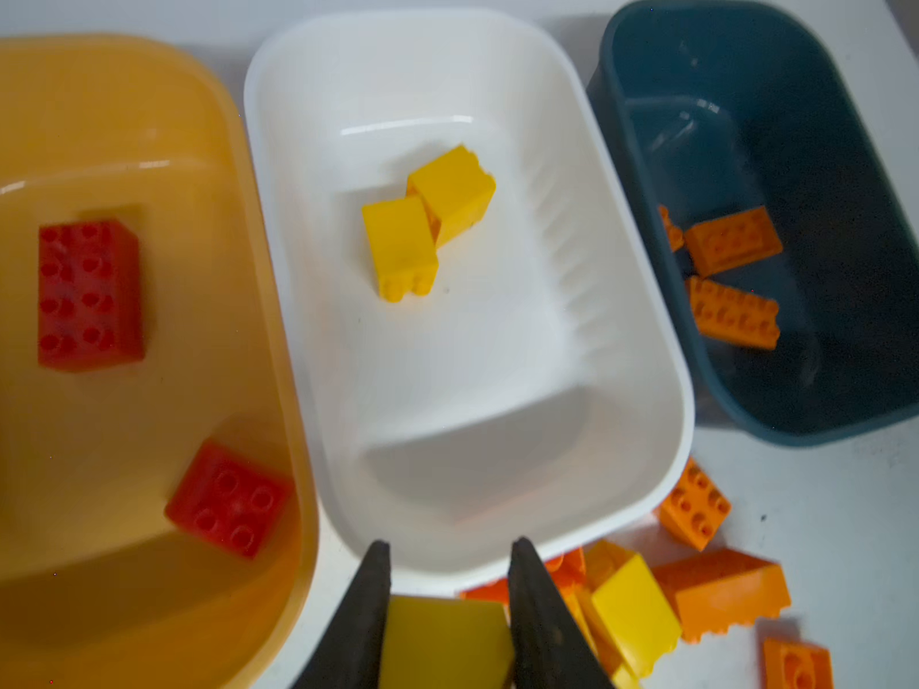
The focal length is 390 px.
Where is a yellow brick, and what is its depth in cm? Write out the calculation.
Position in the image: (444, 640)
Endpoints: (384, 642), (513, 648)
Size in pixels = √((513 − 384)² + (648 − 642)²) = 129 px
True size ≈ 2.6 cm
Depth = focal length × true size / size in pixels = 390 × 2.6 / 129 = 7.9 cm
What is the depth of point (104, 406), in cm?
18.6
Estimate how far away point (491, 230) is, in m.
0.243
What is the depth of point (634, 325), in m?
0.193
